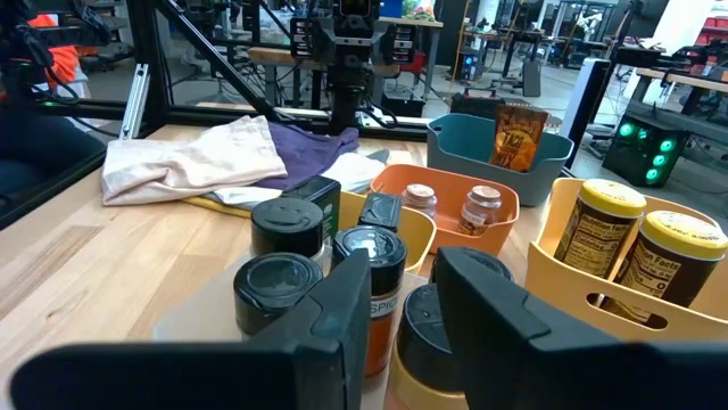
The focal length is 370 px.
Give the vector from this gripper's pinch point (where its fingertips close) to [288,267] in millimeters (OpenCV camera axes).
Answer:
(-49, 13, 83)

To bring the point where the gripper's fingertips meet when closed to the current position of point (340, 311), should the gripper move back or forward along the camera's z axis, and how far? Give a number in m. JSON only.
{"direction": "back", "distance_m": 0.040}

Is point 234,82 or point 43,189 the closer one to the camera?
point 43,189

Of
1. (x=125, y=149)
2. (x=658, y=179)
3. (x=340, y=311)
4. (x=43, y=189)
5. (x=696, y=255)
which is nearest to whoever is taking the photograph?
(x=340, y=311)

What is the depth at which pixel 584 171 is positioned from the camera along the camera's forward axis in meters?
3.355

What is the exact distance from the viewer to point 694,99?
3.148 m

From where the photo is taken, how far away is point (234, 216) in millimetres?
436

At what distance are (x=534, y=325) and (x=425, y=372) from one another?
103 millimetres

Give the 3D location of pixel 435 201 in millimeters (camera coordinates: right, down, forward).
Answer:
(77, -5, 398)

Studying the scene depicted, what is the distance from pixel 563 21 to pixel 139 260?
5.931 meters

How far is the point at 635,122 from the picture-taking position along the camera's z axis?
3221mm

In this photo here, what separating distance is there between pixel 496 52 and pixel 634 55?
2221 mm

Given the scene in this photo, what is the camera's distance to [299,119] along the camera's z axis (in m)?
0.737

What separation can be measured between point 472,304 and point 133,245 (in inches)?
15.24

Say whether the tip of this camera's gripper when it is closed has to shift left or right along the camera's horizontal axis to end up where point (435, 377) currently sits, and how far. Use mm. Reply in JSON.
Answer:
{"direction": "right", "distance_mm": 19}

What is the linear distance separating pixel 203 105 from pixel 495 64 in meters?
5.439

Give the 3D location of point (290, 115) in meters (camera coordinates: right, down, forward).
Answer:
(-0.144, -0.178, 0.738)

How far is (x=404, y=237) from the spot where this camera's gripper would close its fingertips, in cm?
25.7

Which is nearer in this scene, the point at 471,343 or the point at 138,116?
the point at 471,343

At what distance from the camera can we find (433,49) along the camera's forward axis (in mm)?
4889

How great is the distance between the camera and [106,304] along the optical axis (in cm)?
29.8

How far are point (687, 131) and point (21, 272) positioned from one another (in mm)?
3945

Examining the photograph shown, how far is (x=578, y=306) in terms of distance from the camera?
27.2cm

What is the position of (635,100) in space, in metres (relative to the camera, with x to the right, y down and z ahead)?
(2.568, -0.986, 3.475)

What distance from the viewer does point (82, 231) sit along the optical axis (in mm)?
382

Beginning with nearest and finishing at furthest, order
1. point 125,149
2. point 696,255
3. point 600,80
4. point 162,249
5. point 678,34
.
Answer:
point 696,255 → point 162,249 → point 125,149 → point 600,80 → point 678,34

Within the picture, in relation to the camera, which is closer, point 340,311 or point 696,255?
point 340,311
